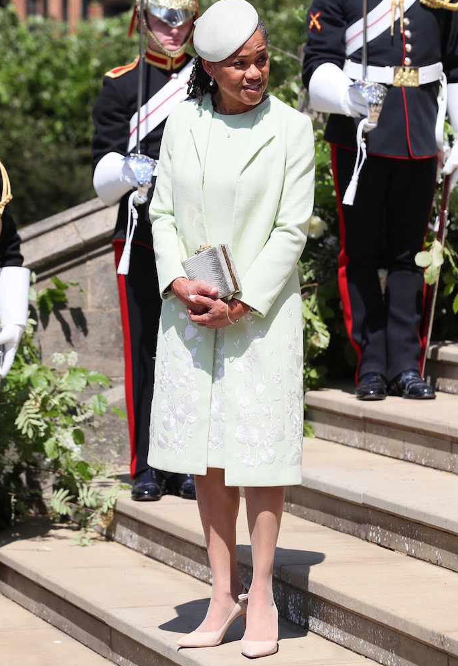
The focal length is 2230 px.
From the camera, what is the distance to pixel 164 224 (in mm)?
6121

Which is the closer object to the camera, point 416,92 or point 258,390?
point 258,390

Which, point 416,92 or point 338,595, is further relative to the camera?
point 416,92

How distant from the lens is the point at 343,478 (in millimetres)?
7688

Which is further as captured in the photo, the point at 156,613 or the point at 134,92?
the point at 134,92

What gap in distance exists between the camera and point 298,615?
21.8ft

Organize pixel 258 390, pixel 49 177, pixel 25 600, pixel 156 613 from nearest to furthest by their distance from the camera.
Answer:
1. pixel 258 390
2. pixel 156 613
3. pixel 25 600
4. pixel 49 177

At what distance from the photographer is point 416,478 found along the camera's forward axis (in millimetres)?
7727

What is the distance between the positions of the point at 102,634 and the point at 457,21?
2897mm

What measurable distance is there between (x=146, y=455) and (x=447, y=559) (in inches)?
86.7

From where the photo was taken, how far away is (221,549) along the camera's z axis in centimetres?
602

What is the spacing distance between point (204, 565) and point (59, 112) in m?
15.5

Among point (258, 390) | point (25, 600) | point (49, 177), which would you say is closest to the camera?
point (258, 390)

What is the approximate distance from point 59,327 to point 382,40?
2.68 meters

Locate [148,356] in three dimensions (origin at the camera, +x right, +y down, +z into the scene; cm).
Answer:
(-31, 9, 861)

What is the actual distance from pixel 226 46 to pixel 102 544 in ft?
11.3

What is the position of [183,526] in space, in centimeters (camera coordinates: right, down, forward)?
(-16, 67, 775)

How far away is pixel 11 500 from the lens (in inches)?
373

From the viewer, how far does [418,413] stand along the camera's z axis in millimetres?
8243

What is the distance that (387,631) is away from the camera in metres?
5.90

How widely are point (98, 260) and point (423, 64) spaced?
2.62 metres

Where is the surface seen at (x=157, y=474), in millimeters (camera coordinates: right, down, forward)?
(-282, 551, 8743)

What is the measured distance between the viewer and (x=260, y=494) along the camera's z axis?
586 centimetres
